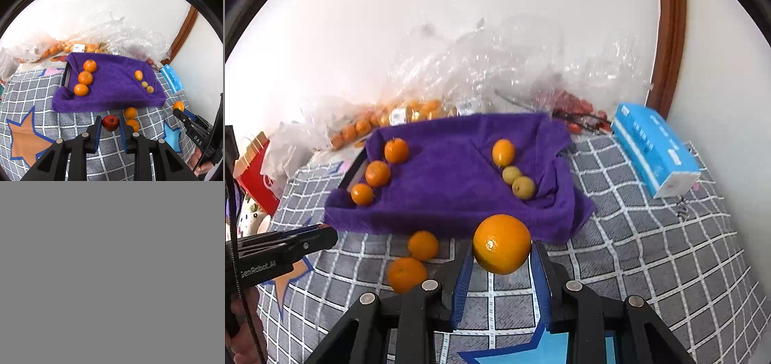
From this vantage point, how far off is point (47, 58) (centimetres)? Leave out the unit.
26.0

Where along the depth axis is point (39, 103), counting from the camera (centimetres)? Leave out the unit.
16.8

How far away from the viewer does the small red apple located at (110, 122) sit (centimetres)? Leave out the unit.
10.8

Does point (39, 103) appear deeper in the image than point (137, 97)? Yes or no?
no

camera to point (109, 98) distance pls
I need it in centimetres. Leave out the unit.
23.3

